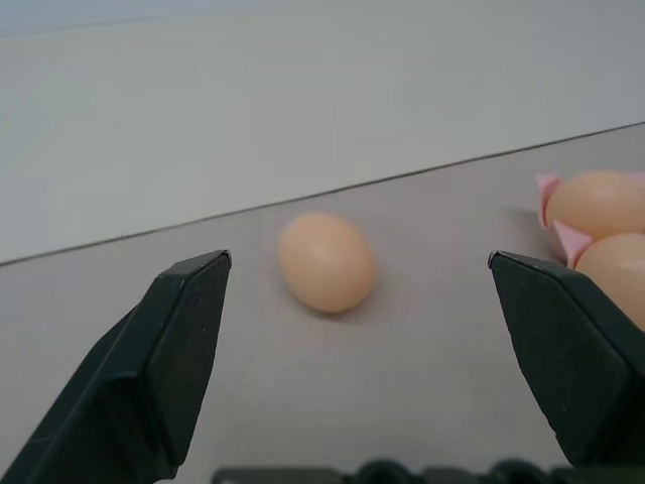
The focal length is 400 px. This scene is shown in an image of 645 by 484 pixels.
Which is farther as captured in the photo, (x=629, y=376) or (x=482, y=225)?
(x=482, y=225)

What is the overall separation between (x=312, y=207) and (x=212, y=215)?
2.27 inches

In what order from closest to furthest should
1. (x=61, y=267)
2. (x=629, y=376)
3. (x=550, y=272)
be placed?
(x=629, y=376) → (x=550, y=272) → (x=61, y=267)

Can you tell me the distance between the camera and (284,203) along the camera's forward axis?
0.233 metres

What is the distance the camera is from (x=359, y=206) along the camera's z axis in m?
0.230

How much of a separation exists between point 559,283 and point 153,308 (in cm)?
7.5

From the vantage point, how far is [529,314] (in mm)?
86

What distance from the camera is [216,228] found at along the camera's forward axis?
219 mm

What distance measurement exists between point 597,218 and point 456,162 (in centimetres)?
10.9

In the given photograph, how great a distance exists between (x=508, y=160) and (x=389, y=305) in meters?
0.146

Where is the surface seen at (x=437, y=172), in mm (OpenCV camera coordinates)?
(73, -45, 252)

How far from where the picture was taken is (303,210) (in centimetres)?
22.8

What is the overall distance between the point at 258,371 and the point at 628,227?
16.2 cm

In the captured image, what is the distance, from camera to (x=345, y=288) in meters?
0.157

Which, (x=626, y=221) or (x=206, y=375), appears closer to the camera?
(x=206, y=375)

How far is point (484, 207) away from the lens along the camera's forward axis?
0.745 ft

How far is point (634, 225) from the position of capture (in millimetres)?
162

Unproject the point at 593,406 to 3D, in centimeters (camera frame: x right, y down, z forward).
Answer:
(4.5, 2.7, 6.5)

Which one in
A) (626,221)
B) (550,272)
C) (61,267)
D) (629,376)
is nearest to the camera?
(629,376)

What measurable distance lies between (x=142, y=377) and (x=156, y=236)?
17.1 cm

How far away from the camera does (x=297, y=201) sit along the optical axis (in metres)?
0.235

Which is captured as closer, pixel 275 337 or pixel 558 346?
pixel 558 346

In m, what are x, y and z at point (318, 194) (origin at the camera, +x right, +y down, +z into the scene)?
(-0.002, -0.030, 0.239)
